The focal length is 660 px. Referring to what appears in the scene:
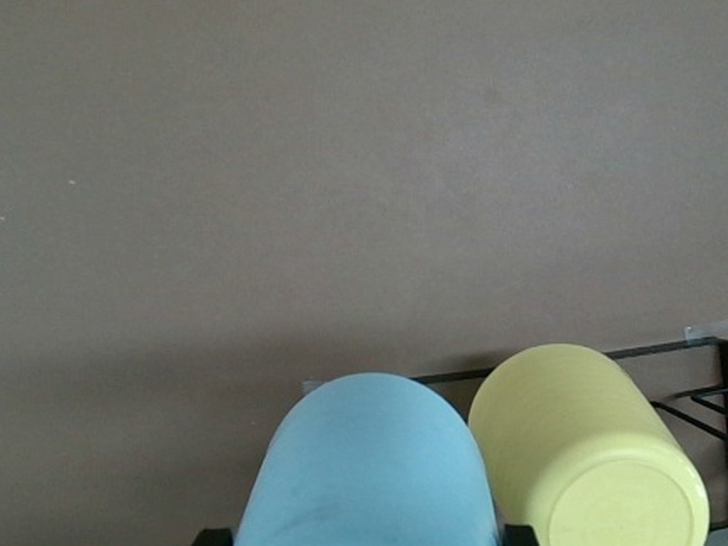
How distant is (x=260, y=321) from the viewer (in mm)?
350

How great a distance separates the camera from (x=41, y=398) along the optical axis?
0.354 meters

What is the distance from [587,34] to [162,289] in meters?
0.261

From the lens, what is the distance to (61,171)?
13.71 inches

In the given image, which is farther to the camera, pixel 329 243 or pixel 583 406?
pixel 329 243

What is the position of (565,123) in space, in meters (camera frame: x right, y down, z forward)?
(0.107, -0.079, 0.345)

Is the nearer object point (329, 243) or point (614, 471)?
point (614, 471)

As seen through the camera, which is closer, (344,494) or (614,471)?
(344,494)

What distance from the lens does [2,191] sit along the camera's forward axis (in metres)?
0.349

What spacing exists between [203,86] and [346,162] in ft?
0.270

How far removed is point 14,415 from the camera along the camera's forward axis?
35.4 centimetres

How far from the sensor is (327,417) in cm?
16.6

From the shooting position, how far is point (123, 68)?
0.346m

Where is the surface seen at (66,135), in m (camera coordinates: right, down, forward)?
(-0.151, -0.070, 0.348)

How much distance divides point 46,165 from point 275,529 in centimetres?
29.0

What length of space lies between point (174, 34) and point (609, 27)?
22.6 centimetres

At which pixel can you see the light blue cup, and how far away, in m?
(354, 545), 0.110 m

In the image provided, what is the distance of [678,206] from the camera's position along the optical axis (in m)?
0.346
